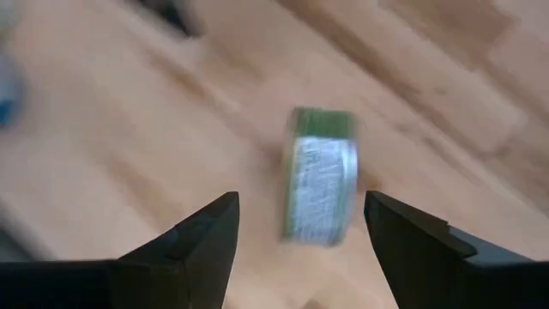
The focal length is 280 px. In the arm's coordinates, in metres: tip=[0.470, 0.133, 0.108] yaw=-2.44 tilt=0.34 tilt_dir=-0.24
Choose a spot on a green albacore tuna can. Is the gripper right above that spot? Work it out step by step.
Green albacore tuna can: at (321, 149)
Where the gripper would land: (313, 186)
Gap right in the picture ≈ 0.003 m
Gap up in the picture ≈ 0.019 m
Picture right, in the arm's axes = (cos(yaw), sin(yaw)) = (cos(-2.44), sin(-2.44)) = (-0.764, -0.645)
Picture up, in the arm's axes = (-sin(yaw), cos(yaw)) = (0.645, -0.764)
Move = gap right × picture right + gap up × picture up = 0.003 × (-0.764, -0.645) + 0.019 × (0.645, -0.764) = (0.010, -0.016) m
New position = tip + move = (0.470, 0.133) + (0.010, -0.016) = (0.480, 0.117) m
Distance to move = √(0.010² + (-0.016)²) = 0.019 m
Lined up (within 0.02 m)? 0.019 < 0.02, so yes
